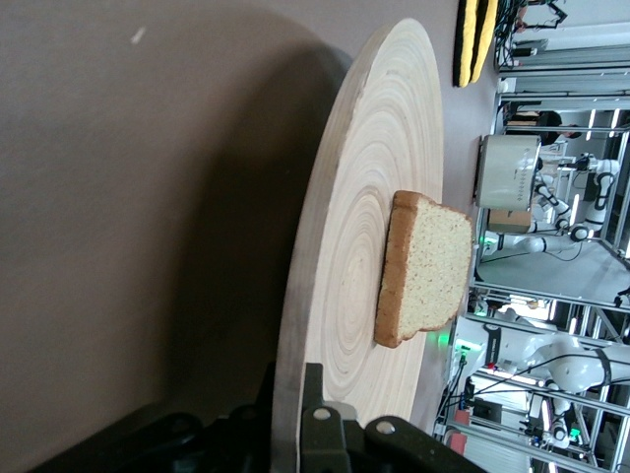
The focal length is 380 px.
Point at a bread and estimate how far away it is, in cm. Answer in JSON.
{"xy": [429, 236], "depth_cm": 27.8}
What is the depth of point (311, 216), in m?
0.11
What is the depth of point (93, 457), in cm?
9.6
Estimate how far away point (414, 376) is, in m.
0.33
